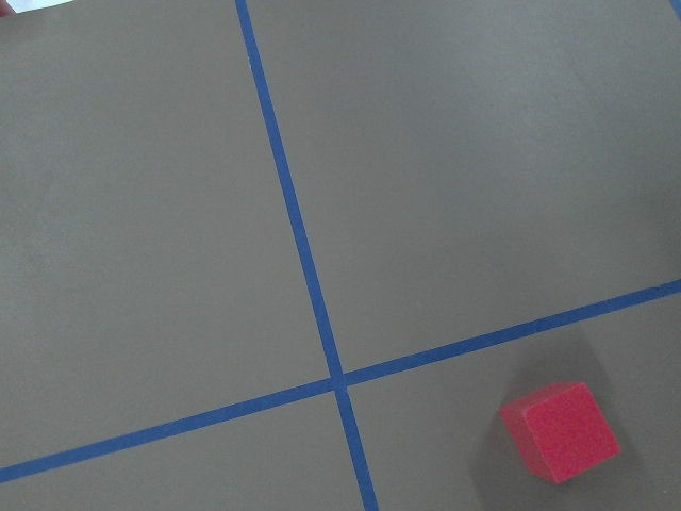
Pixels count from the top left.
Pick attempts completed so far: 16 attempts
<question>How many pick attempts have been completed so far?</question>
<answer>16 attempts have been completed so far.</answer>
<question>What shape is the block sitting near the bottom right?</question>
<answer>It looks like a cube.</answer>
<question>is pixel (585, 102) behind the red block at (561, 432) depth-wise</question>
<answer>Yes</answer>
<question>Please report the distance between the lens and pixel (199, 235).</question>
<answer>That's 41.1 cm.</answer>
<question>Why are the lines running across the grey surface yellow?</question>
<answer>The lines are actually blue, not yellow.</answer>
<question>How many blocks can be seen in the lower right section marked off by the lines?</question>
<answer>There is one block in that section.</answer>
